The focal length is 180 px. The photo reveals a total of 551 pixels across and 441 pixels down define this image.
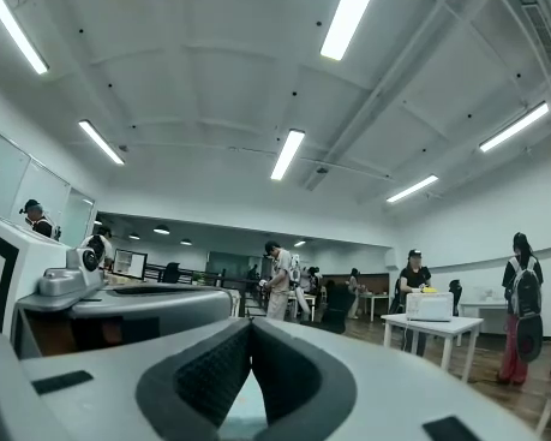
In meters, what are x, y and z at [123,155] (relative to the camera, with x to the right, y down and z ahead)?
(-3.604, -1.643, 3.358)

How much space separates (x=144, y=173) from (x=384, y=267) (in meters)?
7.027

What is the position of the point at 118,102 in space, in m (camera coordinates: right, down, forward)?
(-2.609, -2.107, 2.131)

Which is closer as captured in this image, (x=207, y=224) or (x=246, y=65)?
(x=246, y=65)

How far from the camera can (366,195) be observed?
4.491 metres

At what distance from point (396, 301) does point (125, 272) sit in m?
5.394

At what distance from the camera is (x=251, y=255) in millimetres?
5103

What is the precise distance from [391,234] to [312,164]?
3.099 meters

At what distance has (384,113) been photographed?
218.4 cm

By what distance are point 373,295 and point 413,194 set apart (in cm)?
281.3

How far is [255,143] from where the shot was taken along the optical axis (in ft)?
11.012

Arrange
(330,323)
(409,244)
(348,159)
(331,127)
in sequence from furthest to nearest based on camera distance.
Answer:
(409,244) > (348,159) > (331,127) > (330,323)

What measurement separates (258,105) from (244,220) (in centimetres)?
233.3

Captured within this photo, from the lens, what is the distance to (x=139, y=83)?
1940mm

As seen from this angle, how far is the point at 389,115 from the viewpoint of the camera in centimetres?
237.2

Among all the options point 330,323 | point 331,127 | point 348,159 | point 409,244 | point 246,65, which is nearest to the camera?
point 246,65

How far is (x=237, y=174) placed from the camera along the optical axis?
4182mm

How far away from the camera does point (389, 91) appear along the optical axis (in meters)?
1.975

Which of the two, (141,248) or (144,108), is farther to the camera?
(141,248)

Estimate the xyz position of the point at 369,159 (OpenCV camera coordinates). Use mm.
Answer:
(1862, -1210, 3386)

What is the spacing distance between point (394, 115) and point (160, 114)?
3828 mm

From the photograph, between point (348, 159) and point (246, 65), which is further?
point (348, 159)

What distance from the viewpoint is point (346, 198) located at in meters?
4.741
